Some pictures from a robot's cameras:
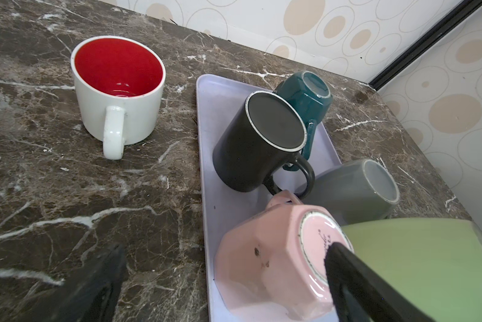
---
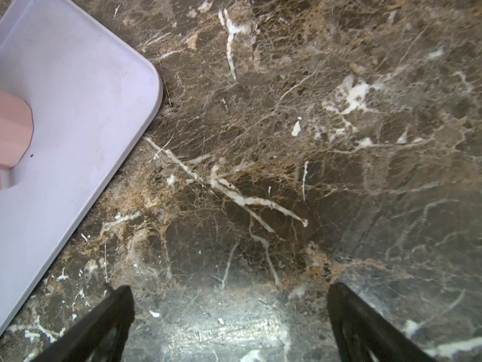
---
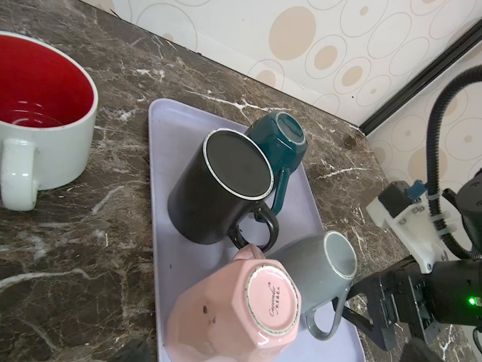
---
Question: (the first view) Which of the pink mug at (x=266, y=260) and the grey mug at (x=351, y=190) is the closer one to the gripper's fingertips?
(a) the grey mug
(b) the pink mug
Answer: (b) the pink mug

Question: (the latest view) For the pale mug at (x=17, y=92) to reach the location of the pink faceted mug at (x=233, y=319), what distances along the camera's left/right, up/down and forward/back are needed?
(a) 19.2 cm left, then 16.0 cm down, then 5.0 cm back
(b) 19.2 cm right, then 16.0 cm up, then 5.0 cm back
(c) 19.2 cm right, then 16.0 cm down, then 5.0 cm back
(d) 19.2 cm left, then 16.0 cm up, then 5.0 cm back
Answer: (c) 19.2 cm right, then 16.0 cm down, then 5.0 cm back

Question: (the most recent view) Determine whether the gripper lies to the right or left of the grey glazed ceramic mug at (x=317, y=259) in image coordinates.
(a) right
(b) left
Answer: (b) left

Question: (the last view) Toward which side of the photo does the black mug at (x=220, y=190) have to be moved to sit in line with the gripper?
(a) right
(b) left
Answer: (a) right

